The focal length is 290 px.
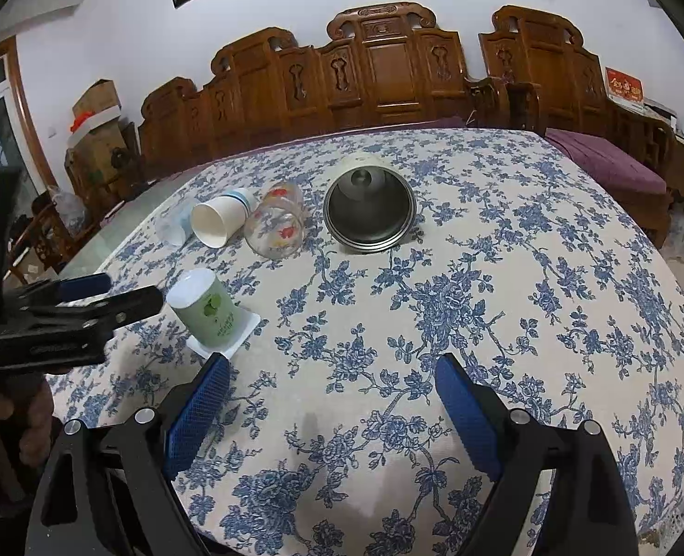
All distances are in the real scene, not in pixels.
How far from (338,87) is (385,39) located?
35.1 cm

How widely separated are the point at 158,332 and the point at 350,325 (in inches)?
8.50

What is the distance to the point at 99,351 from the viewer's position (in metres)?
0.095

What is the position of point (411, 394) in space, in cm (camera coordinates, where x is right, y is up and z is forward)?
(4.6, -7.6, 17.3)

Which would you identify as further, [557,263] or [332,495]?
[557,263]

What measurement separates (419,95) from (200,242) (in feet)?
3.902

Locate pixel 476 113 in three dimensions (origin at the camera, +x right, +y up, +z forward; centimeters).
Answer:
(52.5, 63.7, 88.9)

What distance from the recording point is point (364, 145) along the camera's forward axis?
598 millimetres

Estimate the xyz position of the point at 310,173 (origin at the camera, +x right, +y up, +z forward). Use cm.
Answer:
(-5.8, 20.1, 52.0)

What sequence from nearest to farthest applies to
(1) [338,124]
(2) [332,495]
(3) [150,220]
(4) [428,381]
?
(2) [332,495] → (4) [428,381] → (3) [150,220] → (1) [338,124]

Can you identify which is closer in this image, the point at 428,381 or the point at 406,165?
the point at 428,381

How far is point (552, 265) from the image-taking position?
226 mm

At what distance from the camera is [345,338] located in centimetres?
21.9

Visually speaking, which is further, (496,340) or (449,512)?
(496,340)

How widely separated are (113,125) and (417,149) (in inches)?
86.53

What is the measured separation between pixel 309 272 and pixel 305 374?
0.118m

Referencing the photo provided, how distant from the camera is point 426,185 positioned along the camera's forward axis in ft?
1.278

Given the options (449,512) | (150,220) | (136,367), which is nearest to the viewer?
(449,512)

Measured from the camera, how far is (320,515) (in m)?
0.122

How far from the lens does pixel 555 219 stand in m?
0.276

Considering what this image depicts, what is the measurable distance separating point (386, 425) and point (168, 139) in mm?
2070

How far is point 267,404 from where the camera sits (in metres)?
0.186

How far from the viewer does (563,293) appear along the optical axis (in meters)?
0.199
